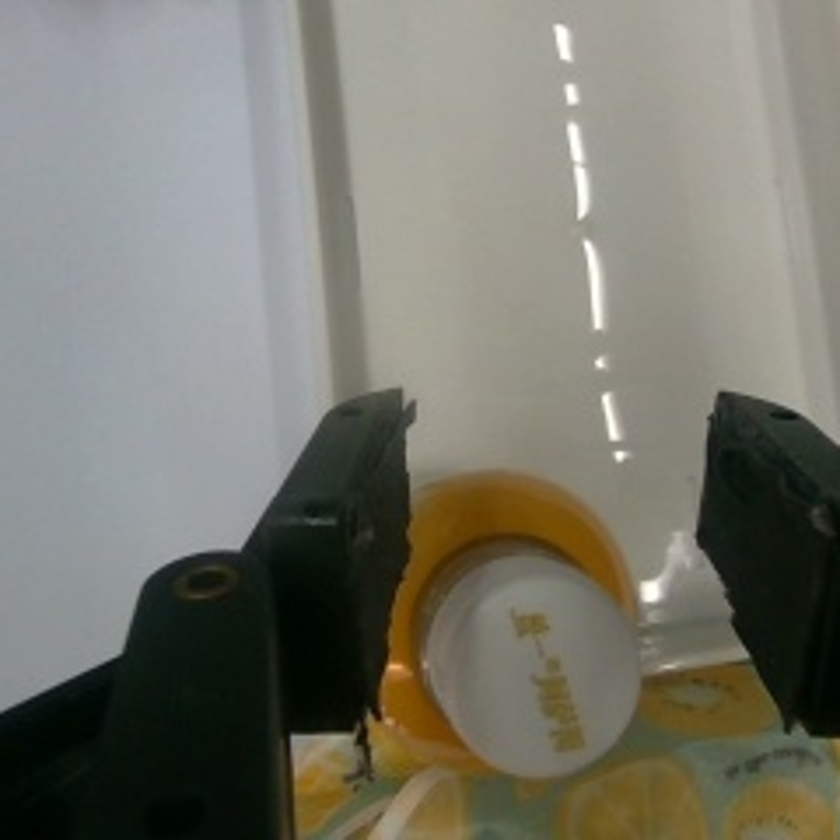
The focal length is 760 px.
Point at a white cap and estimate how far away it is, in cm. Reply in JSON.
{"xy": [530, 638], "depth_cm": 13.9}
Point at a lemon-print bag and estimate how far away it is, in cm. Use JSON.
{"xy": [708, 775], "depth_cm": 21.4}
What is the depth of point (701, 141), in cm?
30.6
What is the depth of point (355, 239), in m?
0.28
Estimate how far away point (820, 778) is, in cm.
22.7
